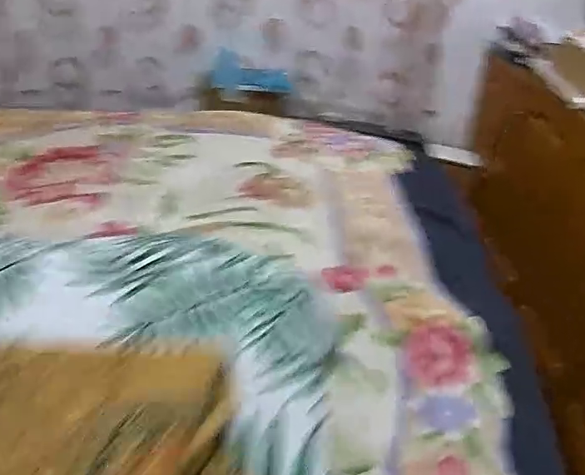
> Is the spot at (258, 294) set back farther from the camera than the spot at (392, 67)?
(1) No (2) Yes
(1)
> distance camera the spot at (162, 37)
(1) 60 centimetres (2) 103 centimetres (3) 176 centimetres
(3)
> Let me know the depth of the spot at (483, 3).
(1) 172 centimetres (2) 245 centimetres
(1)
> Give me the direct distance from the spot at (258, 294) to the spot at (162, 37).
(1) 172 centimetres (2) 95 centimetres
(1)
> which one closer to camera, the spot at (265, 467) or the spot at (339, 76)?
(1) the spot at (339, 76) (2) the spot at (265, 467)
(2)
